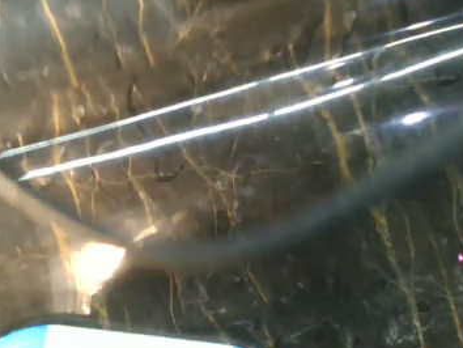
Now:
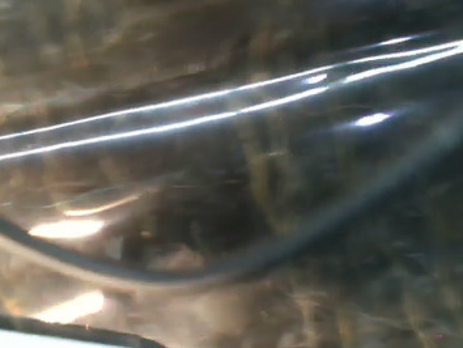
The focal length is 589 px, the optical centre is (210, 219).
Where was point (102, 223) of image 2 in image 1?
[185, 210]
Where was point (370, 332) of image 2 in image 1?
out of view
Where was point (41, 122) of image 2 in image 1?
[119, 116]
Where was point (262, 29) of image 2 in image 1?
[336, 10]
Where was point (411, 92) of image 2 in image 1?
out of view
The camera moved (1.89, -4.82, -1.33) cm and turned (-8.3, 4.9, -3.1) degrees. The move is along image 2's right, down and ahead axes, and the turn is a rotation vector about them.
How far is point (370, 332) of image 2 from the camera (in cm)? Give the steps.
In image 1: out of view, so can't triangulate
Depth by eye ≈ 31.6 cm
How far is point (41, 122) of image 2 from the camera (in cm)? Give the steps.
In image 1: (119, 116)
Lens distortion: small
Without the rotation = (119, 116) rotated by (8.3, -4.9, 3.1) degrees = (70, 16)
Disparity in y = 16 − 122 = -106 px
Pixels from centre = 16 − 219 = -203 px
Depth = (focal length × move down − pixels from centre × move ahead) / disparity = (589 × (-4.82) − (-203) × (-1.33)) / (-106) = (-2838.98 − 269.99) / (-106) = -3108.97 / (-106) = 29.3 cm
